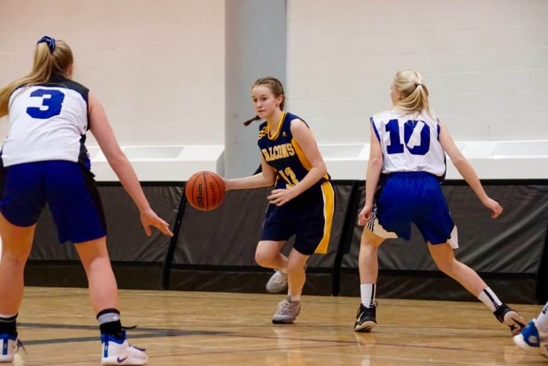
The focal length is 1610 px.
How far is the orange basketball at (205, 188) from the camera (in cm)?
1092.3
